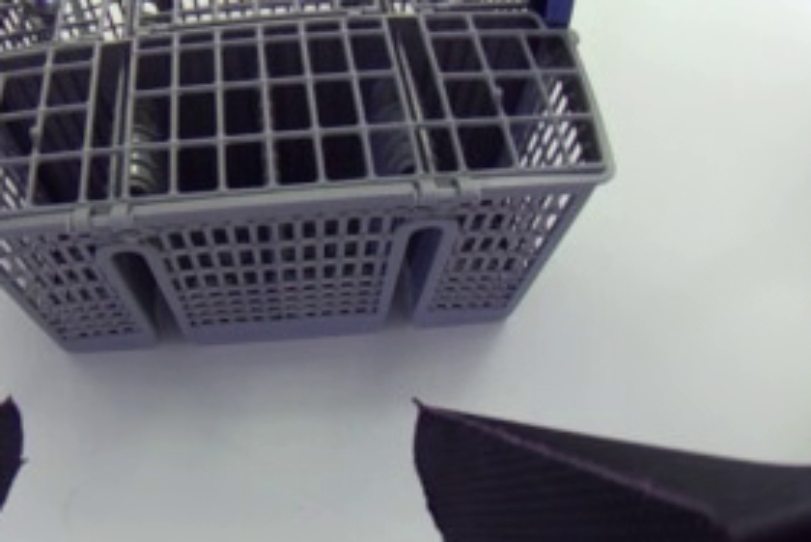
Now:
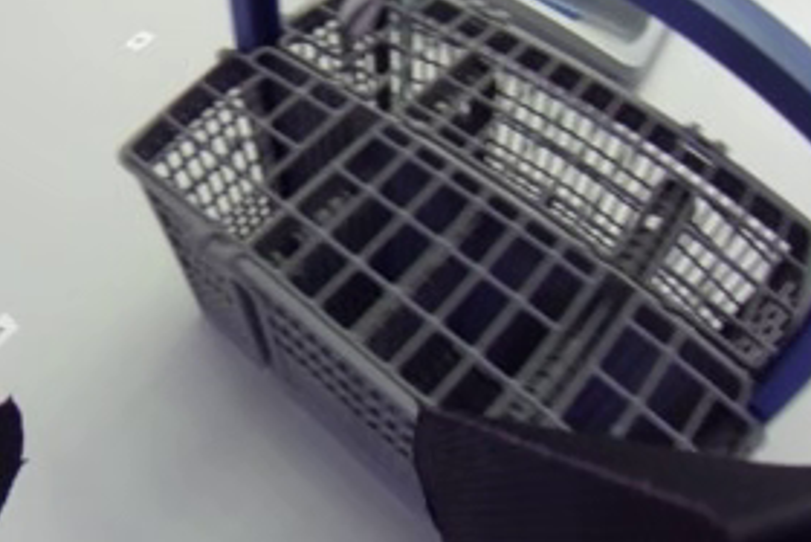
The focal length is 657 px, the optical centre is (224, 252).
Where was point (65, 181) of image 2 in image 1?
out of view
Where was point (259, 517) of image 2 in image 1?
[109, 398]
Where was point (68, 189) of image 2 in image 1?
out of view
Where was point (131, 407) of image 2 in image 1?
out of view
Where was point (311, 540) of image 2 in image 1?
[160, 416]
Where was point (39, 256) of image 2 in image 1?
out of view
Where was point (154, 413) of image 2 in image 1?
[10, 312]
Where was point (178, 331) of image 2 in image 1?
hidden
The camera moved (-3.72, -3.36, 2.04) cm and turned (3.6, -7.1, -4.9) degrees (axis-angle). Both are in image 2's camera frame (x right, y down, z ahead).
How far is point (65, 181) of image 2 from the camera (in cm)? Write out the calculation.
Same point in image 1: out of view, so can't triangulate
Depth ≈ 39.4 cm
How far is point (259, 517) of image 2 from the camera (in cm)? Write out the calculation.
Same point in image 1: (109, 398)
Lens distortion: too large to triangulate
Depth ≈ 26.7 cm
